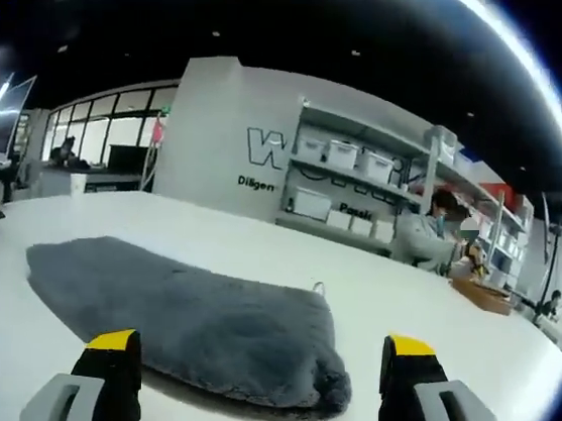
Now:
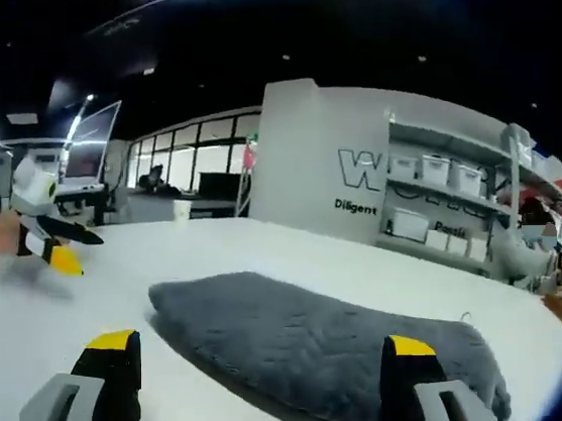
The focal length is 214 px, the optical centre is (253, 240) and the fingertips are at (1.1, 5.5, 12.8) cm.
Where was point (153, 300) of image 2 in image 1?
[29, 261]
